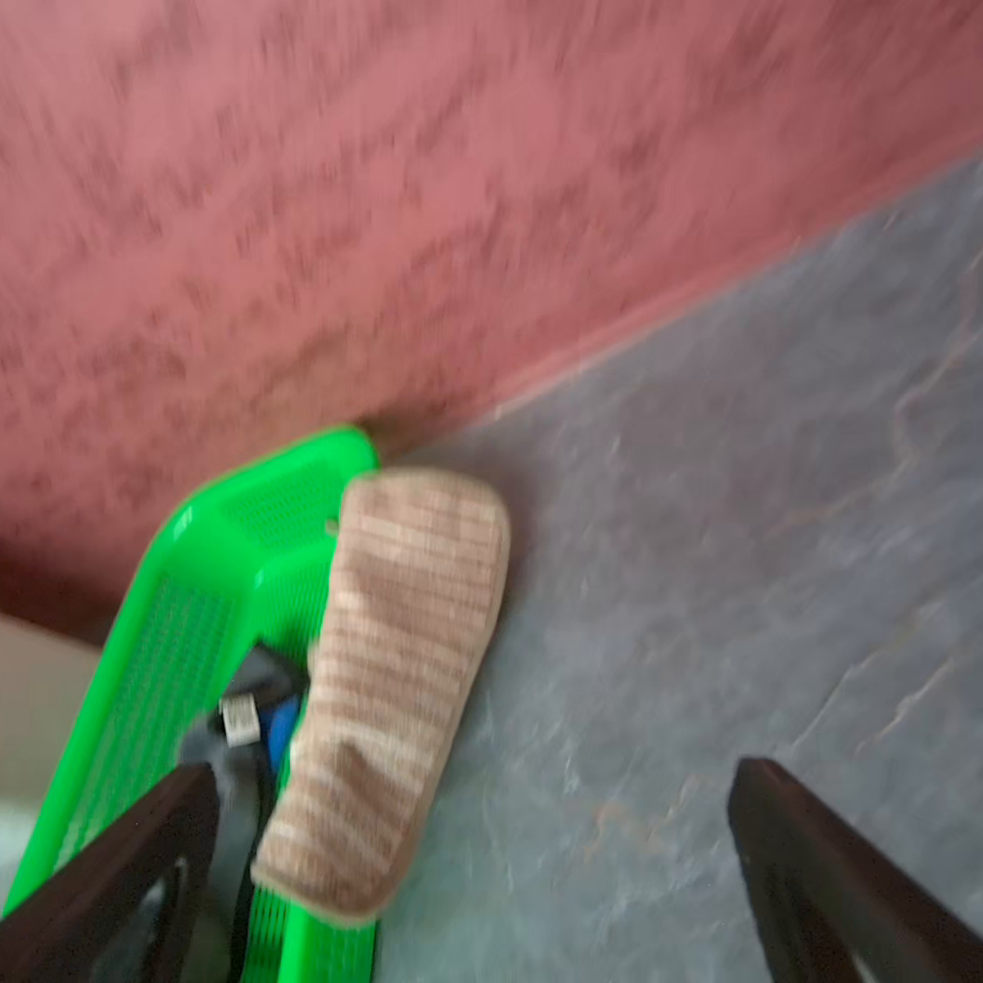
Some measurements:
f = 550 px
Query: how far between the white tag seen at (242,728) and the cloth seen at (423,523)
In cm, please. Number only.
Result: 19.4
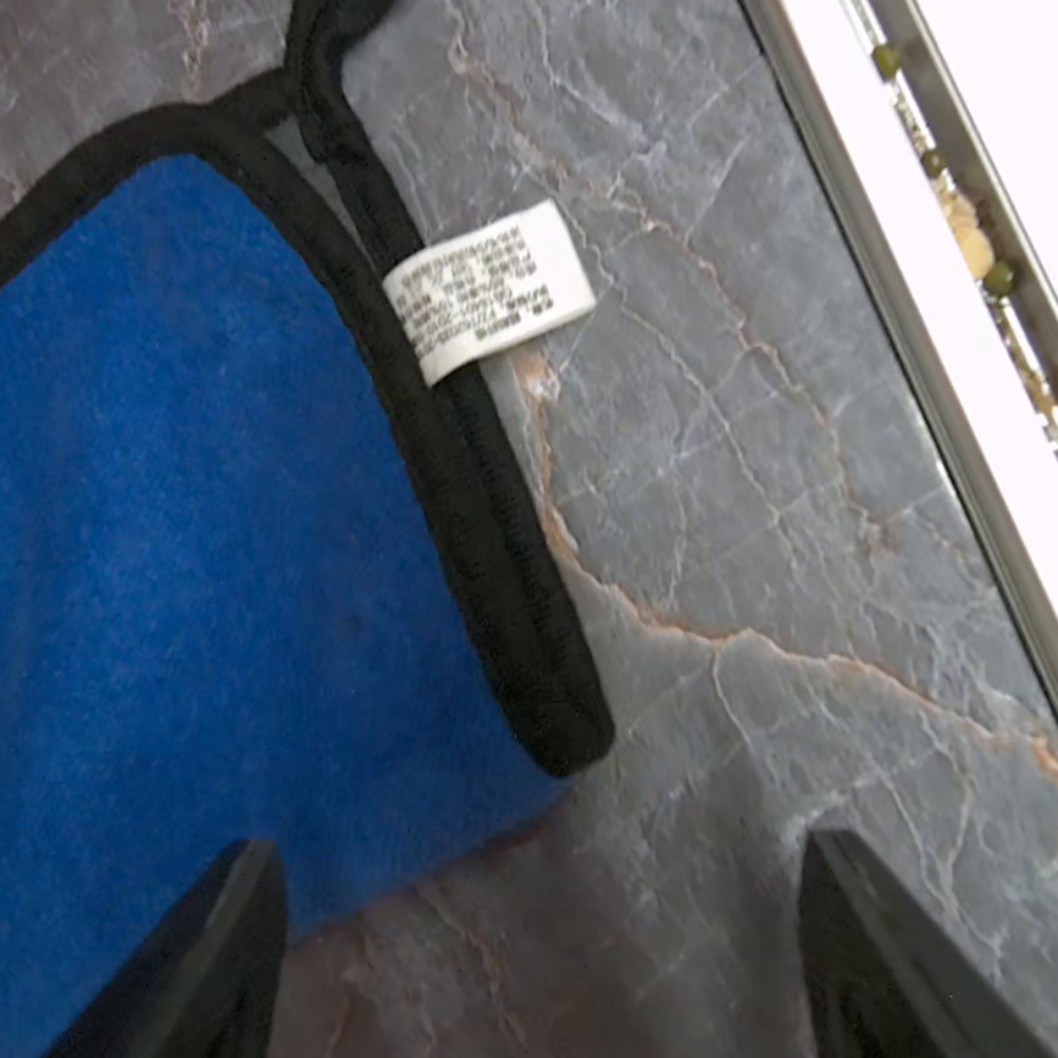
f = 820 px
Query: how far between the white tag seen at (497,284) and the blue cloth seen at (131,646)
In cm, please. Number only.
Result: 9.6
